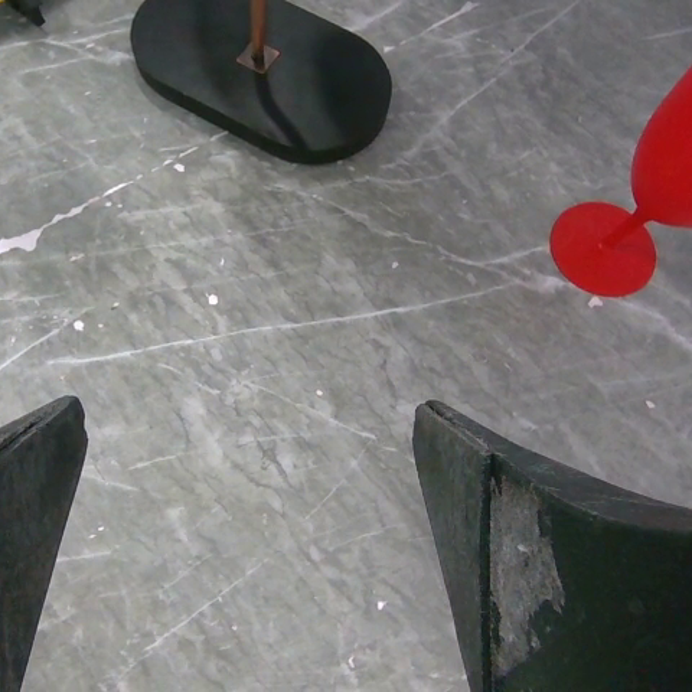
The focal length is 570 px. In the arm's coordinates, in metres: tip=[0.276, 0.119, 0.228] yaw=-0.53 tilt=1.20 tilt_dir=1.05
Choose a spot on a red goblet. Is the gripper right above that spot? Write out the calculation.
Red goblet: pixel (603, 248)
Spot straight below the gripper: (271, 476)
Gap right in the picture ≈ 0.234 m
Gap up in the picture ≈ 0.158 m
Picture right, in the arm's axes = (cos(yaw), sin(yaw)) = (cos(-0.53), sin(-0.53)) = (0.863, -0.506)
Picture up, in the arm's axes = (-sin(yaw), cos(yaw)) = (0.506, 0.863)
Move = gap right × picture right + gap up × picture up = 0.234 × (0.863, -0.506) + 0.158 × (0.506, 0.863) = (0.282, 0.018) m
Goal = tip + move = (0.276, 0.119) + (0.282, 0.018) = (0.558, 0.137) m
Length of the move = √(0.282² + 0.018²) = 0.283 m
Lined up (within 0.02 m)? 0.283 ≥ 0.02, so no
